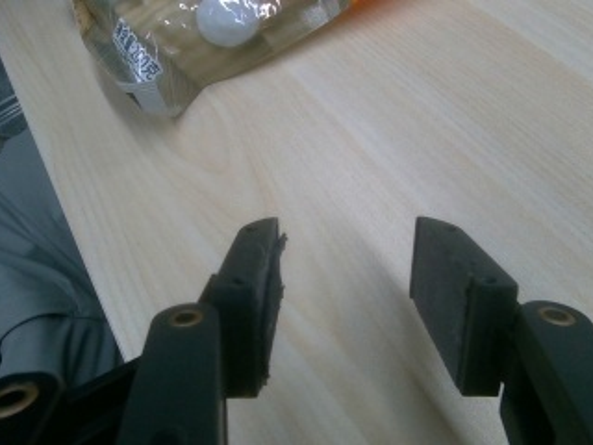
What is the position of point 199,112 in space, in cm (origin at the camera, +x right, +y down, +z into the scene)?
(-4.2, -4.8, 17.6)

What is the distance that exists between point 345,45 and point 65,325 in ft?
0.59

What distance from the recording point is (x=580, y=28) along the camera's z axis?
0.15 meters

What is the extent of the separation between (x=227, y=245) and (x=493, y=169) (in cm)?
9.7

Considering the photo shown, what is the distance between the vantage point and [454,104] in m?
0.15

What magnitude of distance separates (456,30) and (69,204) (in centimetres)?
17.7

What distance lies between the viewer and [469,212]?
132 millimetres

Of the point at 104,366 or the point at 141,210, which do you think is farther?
the point at 104,366

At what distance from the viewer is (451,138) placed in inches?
5.70

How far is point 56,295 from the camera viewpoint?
195mm

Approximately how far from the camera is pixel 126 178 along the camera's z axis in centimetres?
16.9

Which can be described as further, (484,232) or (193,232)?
(193,232)

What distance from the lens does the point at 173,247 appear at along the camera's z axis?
15.0 centimetres

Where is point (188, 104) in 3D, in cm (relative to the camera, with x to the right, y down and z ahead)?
(-4.7, -5.1, 17.7)

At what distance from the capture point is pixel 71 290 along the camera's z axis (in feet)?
0.67

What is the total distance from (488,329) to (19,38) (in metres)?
0.27

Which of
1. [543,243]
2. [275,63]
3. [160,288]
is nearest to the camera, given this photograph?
[543,243]

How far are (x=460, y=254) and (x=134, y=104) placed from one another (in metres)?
0.16

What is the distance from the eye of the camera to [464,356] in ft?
0.24

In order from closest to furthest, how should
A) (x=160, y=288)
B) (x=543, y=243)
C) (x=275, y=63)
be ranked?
(x=543, y=243) < (x=160, y=288) < (x=275, y=63)

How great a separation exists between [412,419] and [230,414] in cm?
5.3

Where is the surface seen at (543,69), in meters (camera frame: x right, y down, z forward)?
(0.094, -0.058, 0.149)

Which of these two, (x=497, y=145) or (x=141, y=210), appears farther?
(x=141, y=210)
